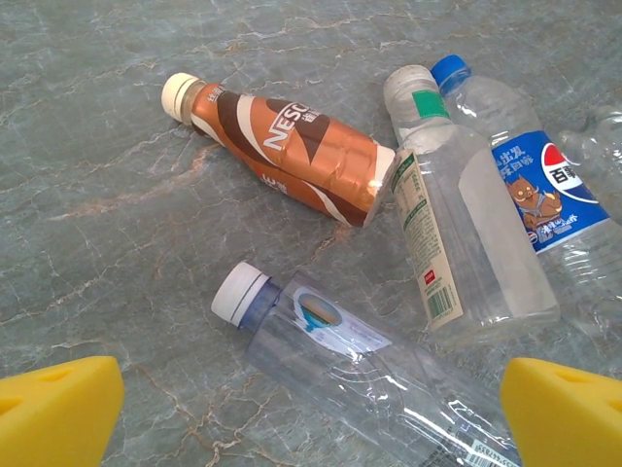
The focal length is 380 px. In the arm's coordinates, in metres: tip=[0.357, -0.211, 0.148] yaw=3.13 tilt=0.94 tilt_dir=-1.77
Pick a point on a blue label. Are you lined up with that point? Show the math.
Blue label: pixel (554, 201)
Spot straight below the gripper: (255, 403)
Offset right in the picture ≈ 0.184 m
Offset up in the picture ≈ 0.119 m
Picture right, in the arm's axes = (cos(yaw), sin(yaw)) = (cos(3.13), sin(3.13)) = (-1.000, 0.012)
Picture up, in the arm's axes = (-sin(yaw), cos(yaw)) = (-0.012, -1.000)
Move = offset right × picture right + offset up × picture up = 0.184 × (-1.000, 0.012) + 0.119 × (-0.012, -1.000) = (-0.185, -0.117) m
Target = tip + move = (0.357, -0.211) + (-0.185, -0.117) = (0.172, -0.328) m
Length of the move = √((-0.185)² + (-0.117)²) = 0.219 m
Lined up (within 0.02 m)? 0.219 ≥ 0.02, so no
